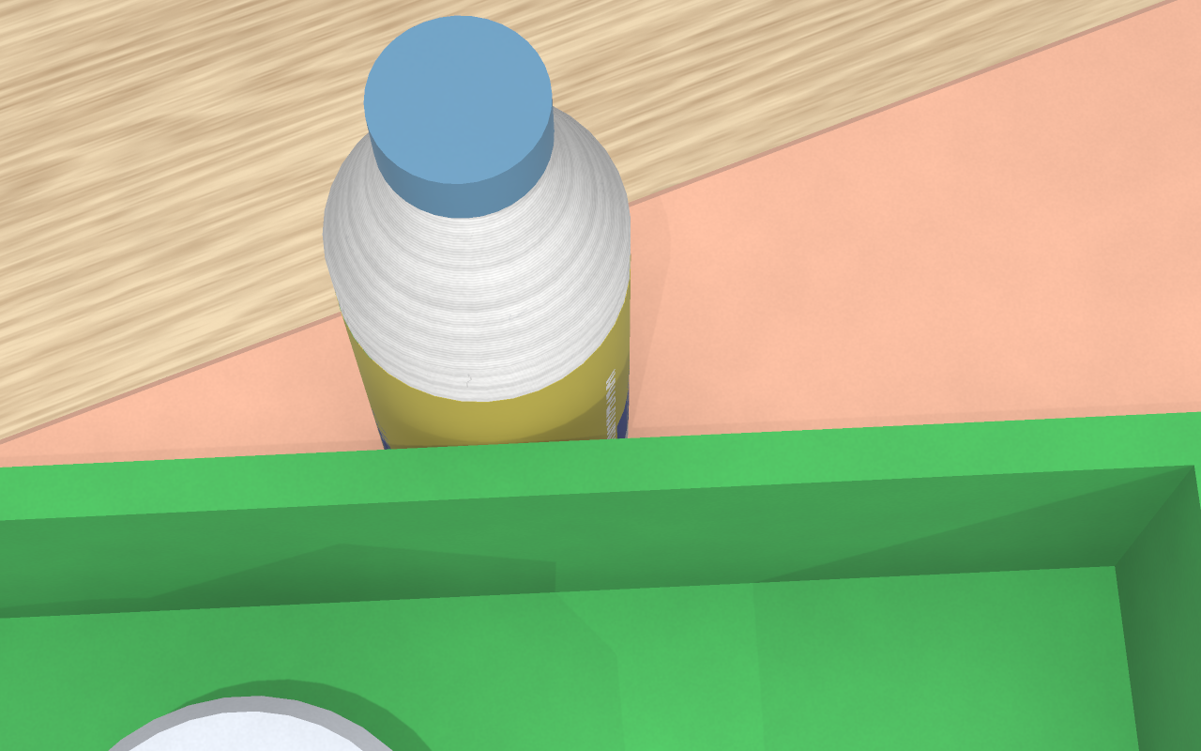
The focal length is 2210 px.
Any idea how wide the bottle is? Measure in inches. Number only. Answer: 2.2
how far away is the bottle from the camera in this shot
Measure in inches. Number only. Answer: 14.5
